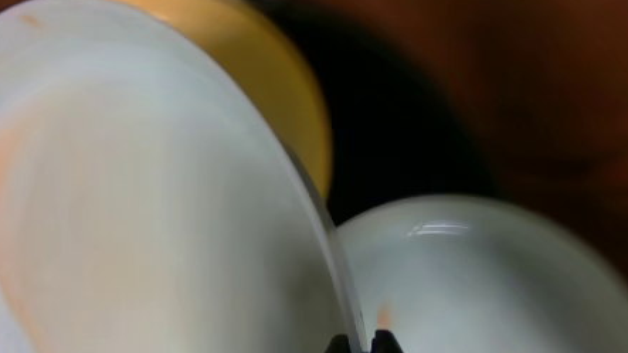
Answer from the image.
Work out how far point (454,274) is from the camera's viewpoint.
229 millimeters
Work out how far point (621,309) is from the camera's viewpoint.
226 millimeters
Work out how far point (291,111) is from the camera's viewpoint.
246 millimeters
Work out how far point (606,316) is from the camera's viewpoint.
225 millimeters
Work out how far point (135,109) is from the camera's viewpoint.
144 millimeters
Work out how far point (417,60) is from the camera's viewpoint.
260 millimeters
